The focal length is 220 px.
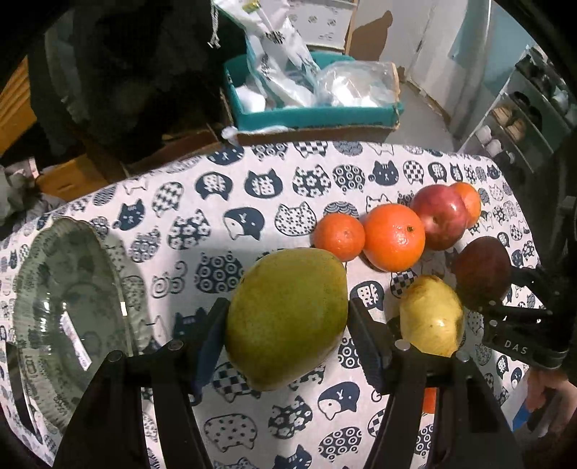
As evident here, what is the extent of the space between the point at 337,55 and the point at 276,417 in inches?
28.93

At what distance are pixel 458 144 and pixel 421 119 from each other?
0.297m

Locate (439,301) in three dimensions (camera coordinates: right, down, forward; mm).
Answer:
(121, 46, 141)

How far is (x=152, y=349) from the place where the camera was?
149 mm

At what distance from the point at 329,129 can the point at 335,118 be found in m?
0.027

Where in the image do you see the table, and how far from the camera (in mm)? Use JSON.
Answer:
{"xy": [180, 202], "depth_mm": 193}

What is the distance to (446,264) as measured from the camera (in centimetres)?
22.6

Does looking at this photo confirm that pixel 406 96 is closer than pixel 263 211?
No

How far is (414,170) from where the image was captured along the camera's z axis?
0.256m

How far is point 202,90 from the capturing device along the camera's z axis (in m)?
0.386

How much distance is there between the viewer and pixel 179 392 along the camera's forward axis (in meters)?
0.049

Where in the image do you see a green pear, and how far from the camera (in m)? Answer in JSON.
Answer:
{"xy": [285, 317], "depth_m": 0.085}

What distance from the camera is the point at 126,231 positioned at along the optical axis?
7.49 inches

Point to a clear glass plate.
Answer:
(39, 288)

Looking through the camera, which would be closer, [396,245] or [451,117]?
[396,245]

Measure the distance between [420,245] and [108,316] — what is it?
1.024 ft

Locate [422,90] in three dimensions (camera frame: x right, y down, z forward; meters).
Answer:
(1.040, -1.178, 1.153)

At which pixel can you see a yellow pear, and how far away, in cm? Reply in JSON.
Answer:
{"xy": [431, 315], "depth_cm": 13.6}

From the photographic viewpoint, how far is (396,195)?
9.70 inches

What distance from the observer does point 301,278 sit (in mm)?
94

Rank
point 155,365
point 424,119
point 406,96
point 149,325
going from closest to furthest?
point 155,365 < point 149,325 < point 424,119 < point 406,96
